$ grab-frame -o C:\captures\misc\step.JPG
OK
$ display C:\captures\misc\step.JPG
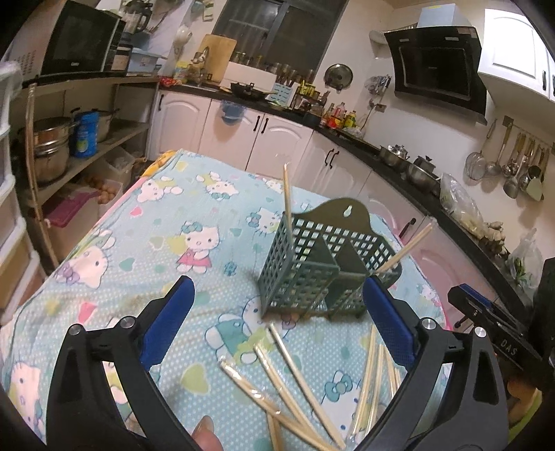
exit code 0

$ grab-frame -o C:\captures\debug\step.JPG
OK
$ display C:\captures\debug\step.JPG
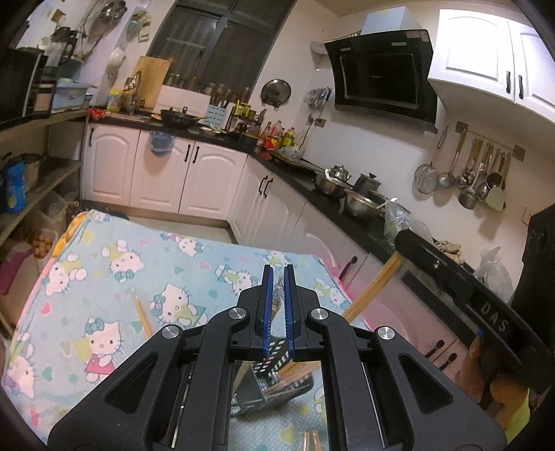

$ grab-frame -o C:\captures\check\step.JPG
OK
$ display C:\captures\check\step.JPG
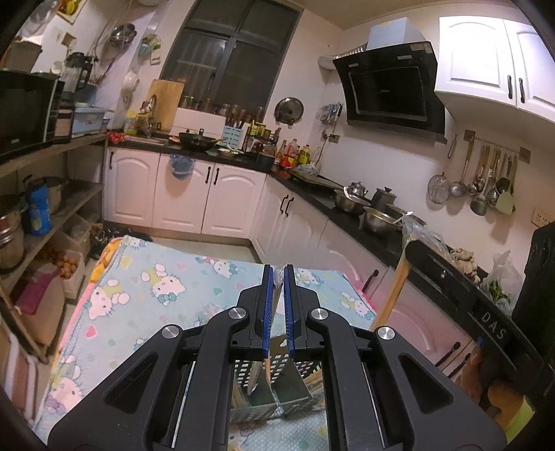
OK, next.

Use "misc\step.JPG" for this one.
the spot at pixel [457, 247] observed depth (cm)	47
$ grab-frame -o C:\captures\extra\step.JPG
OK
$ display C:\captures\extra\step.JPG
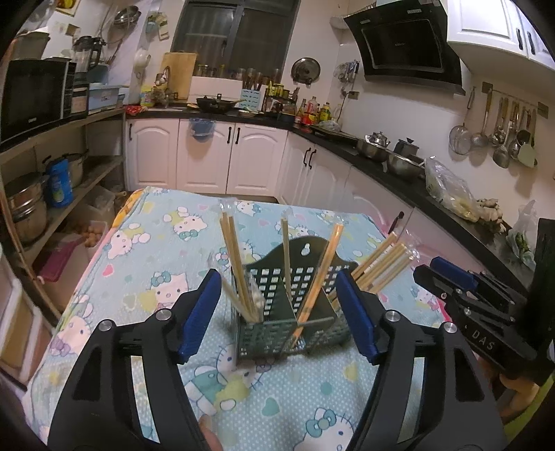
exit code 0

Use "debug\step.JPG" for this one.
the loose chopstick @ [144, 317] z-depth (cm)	16
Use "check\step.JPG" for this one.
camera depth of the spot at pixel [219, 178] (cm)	151
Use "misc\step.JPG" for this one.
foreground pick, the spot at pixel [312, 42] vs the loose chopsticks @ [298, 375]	loose chopsticks @ [298, 375]
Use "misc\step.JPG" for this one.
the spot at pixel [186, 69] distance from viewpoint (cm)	141
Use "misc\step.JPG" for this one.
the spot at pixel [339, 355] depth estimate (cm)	24
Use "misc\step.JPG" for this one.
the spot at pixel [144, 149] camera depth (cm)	134
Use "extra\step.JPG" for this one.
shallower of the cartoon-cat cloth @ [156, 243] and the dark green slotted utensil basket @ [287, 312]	dark green slotted utensil basket
